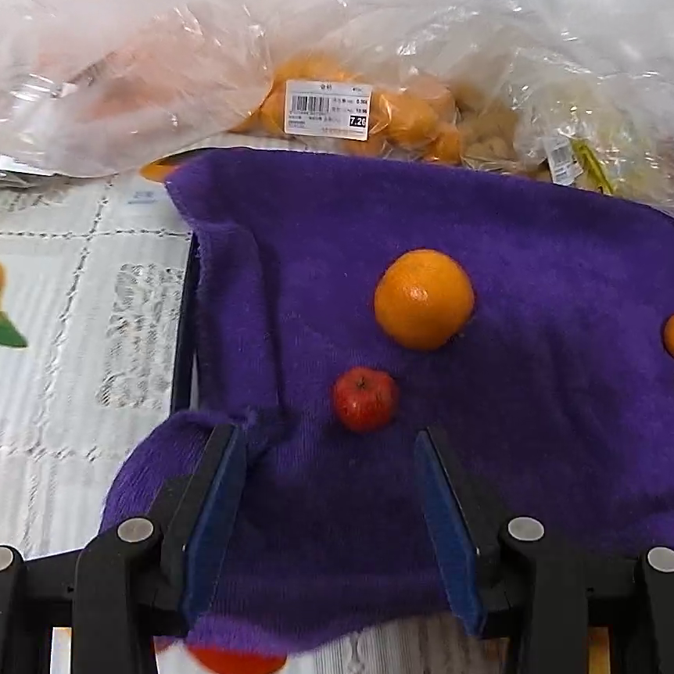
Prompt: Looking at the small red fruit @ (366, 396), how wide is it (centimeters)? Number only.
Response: 2.5

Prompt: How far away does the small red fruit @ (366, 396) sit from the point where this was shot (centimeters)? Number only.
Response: 17.3

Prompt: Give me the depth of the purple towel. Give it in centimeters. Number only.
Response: 20.7

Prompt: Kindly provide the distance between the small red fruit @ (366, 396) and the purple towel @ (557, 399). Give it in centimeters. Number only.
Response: 10.1

